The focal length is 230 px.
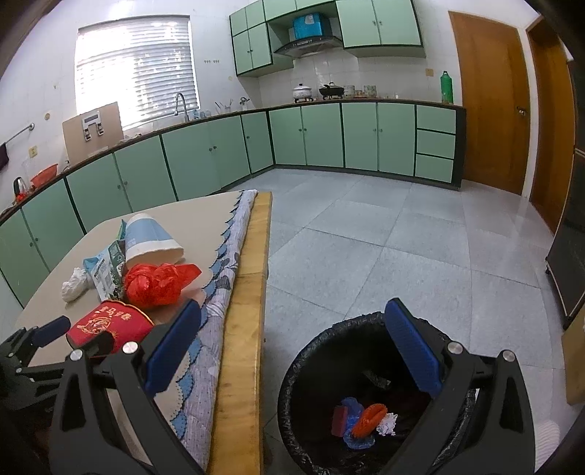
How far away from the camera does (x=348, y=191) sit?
1.739m

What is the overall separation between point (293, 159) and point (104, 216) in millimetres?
2004

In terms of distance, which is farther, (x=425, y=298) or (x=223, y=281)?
(x=425, y=298)

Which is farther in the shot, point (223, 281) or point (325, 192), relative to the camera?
point (325, 192)

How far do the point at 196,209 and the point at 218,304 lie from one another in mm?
282

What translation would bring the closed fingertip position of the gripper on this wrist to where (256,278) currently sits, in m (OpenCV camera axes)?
(-0.045, 0.009, 0.122)

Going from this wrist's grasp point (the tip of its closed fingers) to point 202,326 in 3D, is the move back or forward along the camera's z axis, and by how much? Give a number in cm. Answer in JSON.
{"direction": "forward", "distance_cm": 5.0}

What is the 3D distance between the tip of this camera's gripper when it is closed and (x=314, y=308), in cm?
71.6

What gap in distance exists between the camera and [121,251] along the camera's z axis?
0.211m

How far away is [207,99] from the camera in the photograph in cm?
211.5

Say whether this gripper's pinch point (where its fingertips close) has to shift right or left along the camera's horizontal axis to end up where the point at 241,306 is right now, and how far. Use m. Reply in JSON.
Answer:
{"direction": "left", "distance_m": 0.055}

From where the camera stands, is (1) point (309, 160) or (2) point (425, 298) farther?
(1) point (309, 160)

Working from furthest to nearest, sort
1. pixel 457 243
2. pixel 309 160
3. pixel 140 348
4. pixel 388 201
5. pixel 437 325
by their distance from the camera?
pixel 309 160 > pixel 388 201 > pixel 457 243 > pixel 437 325 > pixel 140 348

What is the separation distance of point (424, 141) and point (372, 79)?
0.993 metres

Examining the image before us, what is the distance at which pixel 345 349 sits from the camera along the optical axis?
40.1 cm

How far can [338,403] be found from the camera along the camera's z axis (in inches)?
16.73

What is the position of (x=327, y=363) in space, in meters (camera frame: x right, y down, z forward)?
(0.064, 0.243, 0.387)

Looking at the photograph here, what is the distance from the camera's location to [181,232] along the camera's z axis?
345mm

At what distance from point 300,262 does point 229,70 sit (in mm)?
2706

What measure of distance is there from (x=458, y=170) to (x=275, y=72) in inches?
99.59

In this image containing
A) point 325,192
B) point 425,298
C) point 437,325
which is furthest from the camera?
point 325,192

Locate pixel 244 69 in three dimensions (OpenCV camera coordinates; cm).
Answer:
(-64.4, -216.2, 219.7)

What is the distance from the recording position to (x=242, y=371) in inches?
6.03

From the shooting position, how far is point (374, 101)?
1619mm

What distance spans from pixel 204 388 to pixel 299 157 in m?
2.478

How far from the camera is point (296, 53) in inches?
78.01

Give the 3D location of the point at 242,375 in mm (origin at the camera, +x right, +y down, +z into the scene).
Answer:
(-41, 108, 150)
